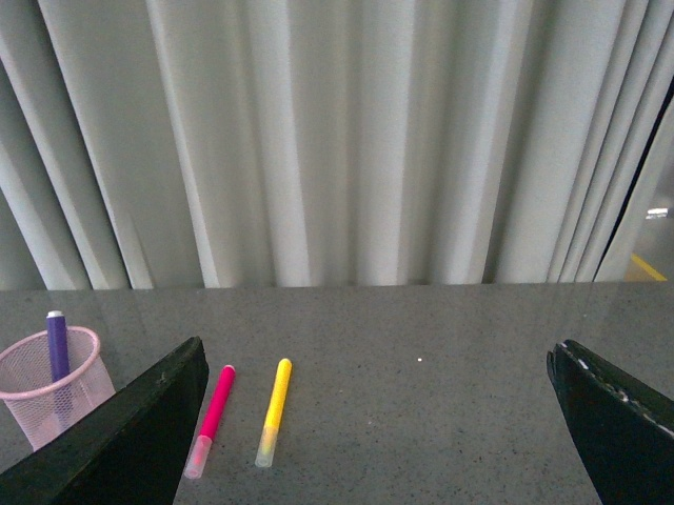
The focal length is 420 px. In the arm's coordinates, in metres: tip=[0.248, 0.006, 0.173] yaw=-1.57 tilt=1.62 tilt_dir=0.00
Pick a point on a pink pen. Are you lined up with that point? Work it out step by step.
Pink pen: pixel (202, 446)
Going straight down, the gripper lands: below the image
Offset right in the image ≈ -0.146 m
Offset up in the image ≈ 0.195 m
Image right, in the arm's axes = (cos(yaw), sin(yaw)) = (cos(-1.57), sin(-1.57)) = (0.001, -1.000)
Image up, in the arm's axes = (-sin(yaw), cos(yaw)) = (1.000, 0.001)
Move = offset right × image right + offset up × image up = -0.146 × (0.001, -1.000) + 0.195 × (1.000, 0.001) = (0.195, 0.146) m
Goal = tip + move = (0.248, 0.006) + (0.195, 0.146) = (0.443, 0.152) m
Length of the move = √(0.195² + 0.146²) = 0.244 m
Lined up (within 0.02 m)? 0.244 ≥ 0.02, so no
